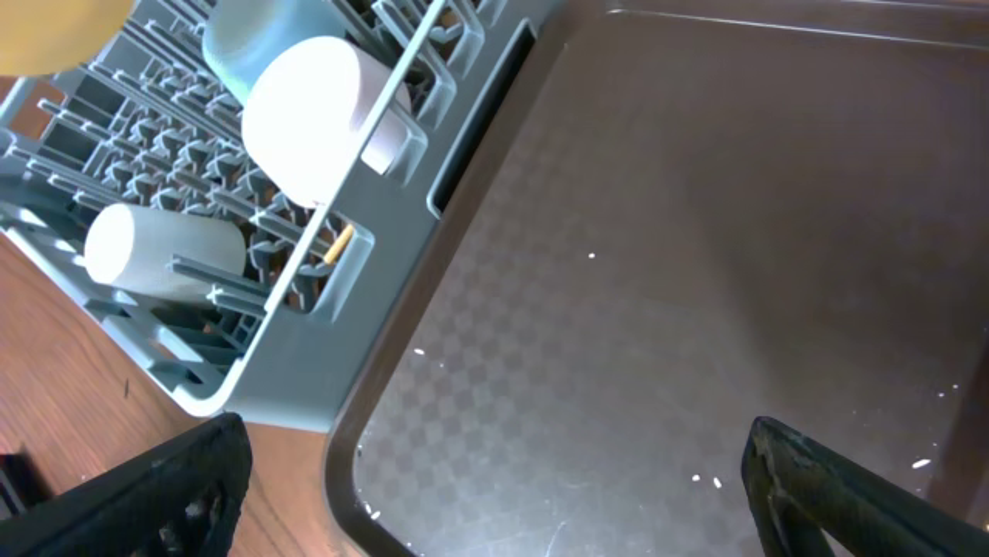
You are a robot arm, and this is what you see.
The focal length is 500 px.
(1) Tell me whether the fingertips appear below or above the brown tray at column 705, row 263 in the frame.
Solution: In the frame, the fingertips are below the brown tray at column 705, row 263.
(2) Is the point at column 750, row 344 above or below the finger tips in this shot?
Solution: The point at column 750, row 344 appears above the finger tips in the shot.
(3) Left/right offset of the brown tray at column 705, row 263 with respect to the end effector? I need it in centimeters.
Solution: Something like 11.8 centimeters to the right.
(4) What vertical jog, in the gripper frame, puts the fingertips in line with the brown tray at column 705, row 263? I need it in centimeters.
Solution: It's 3.7 centimeters down in the gripper's frame.
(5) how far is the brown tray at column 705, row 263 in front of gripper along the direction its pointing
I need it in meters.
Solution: It's 0.183 meters.
